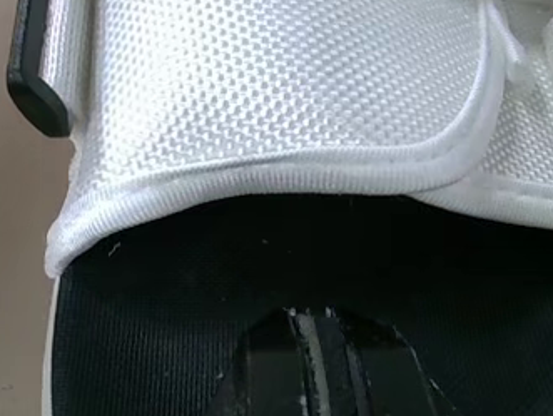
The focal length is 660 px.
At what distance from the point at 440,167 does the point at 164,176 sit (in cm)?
4.1

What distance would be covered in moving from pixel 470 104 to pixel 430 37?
0.046ft

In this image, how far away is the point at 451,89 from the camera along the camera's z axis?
0.11 metres

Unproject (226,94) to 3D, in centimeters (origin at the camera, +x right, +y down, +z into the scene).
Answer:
(-0.7, -1.7, 9.8)

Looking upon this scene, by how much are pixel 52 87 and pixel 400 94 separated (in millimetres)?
53

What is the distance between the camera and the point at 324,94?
0.324ft

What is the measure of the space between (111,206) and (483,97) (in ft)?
0.21

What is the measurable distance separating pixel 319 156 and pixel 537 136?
0.05 metres

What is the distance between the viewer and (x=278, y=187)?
9.4cm

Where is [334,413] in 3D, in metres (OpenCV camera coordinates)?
(0.006, 0.020, 0.062)

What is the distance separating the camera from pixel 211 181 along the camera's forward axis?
0.09 meters

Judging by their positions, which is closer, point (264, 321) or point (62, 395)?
point (264, 321)

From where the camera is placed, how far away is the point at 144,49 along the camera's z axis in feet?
0.34

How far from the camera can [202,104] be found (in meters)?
0.10

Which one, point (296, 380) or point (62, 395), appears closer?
point (296, 380)

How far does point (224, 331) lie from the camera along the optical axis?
0.10 m

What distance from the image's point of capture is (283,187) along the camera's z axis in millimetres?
94

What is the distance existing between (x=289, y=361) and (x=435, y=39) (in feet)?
0.23

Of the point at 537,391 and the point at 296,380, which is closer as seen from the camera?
the point at 296,380

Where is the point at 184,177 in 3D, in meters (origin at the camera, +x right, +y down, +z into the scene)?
(-0.013, -0.004, 0.094)

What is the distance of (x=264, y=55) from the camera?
10.1cm
